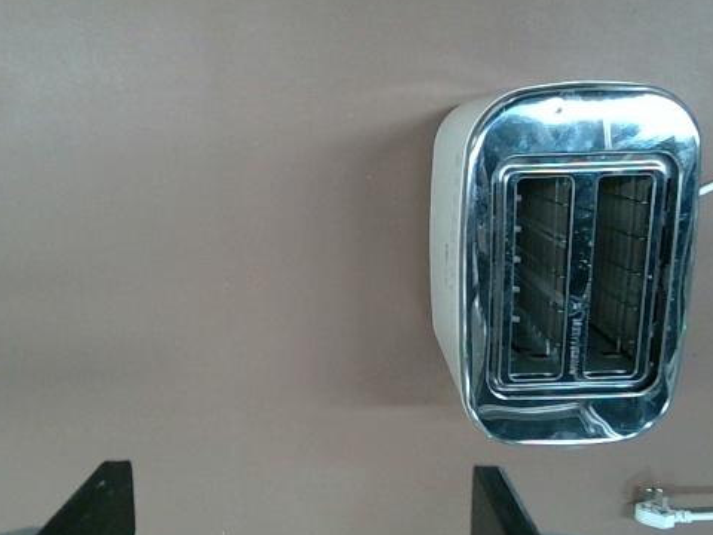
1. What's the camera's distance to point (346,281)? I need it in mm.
About 565 mm
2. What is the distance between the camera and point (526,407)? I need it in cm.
About 40.8 cm
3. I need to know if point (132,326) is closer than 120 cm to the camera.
Yep
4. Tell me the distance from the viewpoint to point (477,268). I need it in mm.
About 382 mm
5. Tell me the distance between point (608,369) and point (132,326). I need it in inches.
About 17.1 in
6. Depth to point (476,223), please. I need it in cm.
About 37.4 cm
